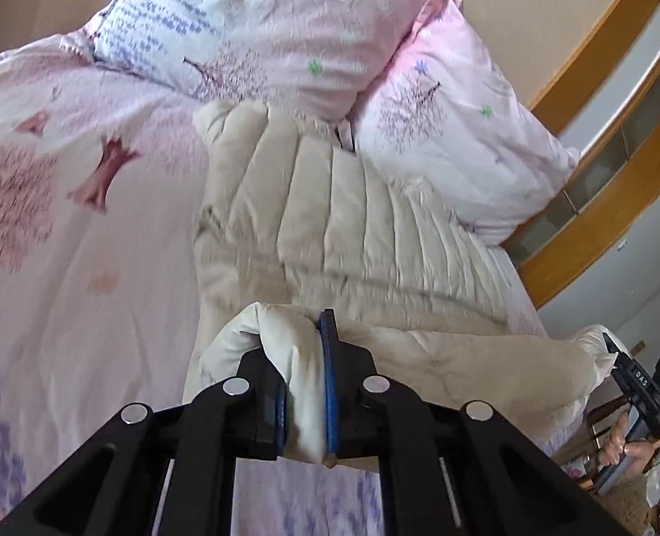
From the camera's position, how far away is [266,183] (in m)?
0.29

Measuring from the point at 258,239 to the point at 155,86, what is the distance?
0.30 m

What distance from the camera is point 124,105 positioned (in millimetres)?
297

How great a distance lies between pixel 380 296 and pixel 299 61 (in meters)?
0.33

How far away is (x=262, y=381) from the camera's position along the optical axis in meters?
0.09

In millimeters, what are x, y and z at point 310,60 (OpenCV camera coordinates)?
(-24, -289, 396)

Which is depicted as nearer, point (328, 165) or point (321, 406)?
point (321, 406)

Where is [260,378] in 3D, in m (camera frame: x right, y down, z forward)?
(-0.019, 0.031, 0.086)

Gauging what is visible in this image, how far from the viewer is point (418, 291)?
1.243 ft

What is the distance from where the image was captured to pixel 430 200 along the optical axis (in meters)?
0.56

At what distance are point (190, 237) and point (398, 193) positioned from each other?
272 mm

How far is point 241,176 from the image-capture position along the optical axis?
0.904ft

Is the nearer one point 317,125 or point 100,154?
point 100,154

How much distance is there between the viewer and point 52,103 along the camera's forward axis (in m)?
0.23

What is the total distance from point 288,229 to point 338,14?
0.33 meters

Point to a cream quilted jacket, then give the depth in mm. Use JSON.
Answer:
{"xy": [352, 211], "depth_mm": 337}

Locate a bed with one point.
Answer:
(13, 238)

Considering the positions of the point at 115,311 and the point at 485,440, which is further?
the point at 115,311

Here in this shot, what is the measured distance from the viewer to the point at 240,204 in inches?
10.30
